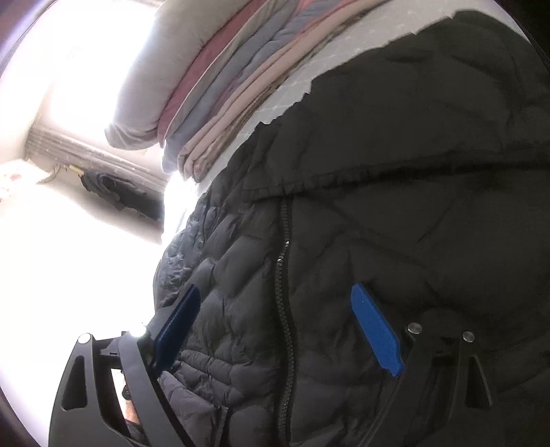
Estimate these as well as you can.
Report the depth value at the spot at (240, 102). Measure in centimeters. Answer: 43.8
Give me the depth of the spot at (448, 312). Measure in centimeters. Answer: 6.4
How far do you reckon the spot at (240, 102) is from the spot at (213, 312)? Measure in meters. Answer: 0.464
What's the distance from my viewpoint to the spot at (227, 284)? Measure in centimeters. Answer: 19.2
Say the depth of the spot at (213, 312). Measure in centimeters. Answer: 17.9
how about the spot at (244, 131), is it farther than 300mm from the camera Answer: yep
